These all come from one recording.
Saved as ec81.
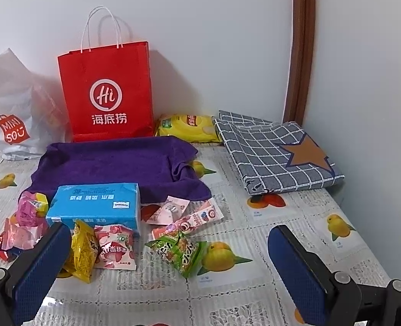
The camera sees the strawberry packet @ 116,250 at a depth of 0.320m.
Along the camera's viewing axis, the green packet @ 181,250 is 0.318m out.
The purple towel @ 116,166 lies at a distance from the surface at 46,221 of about 0.240m.
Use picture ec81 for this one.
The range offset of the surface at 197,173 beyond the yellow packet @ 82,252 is 0.246m.
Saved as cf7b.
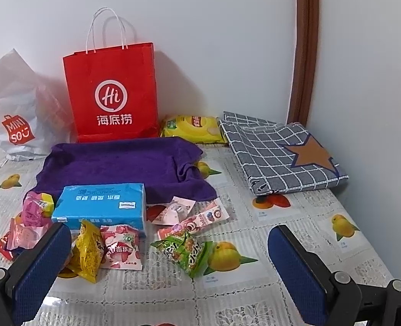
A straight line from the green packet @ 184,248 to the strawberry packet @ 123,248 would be 0.093m long.
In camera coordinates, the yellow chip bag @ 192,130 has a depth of 0.650m.
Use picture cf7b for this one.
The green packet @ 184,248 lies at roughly 0.319m from the camera.
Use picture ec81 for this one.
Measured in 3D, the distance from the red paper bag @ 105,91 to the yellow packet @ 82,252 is 0.396m.
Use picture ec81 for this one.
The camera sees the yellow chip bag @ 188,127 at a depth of 0.653m.
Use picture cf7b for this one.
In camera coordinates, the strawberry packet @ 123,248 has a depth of 0.323m.
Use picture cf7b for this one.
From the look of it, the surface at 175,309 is 0.269m from the camera.
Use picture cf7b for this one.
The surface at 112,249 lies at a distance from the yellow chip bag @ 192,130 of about 0.412m.
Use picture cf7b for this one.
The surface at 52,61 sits 0.549m from the camera.
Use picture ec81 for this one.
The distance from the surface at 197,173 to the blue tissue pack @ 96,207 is 0.253m.
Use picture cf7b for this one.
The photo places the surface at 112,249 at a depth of 0.320m.
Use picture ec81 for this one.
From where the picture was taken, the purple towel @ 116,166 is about 0.543m away.
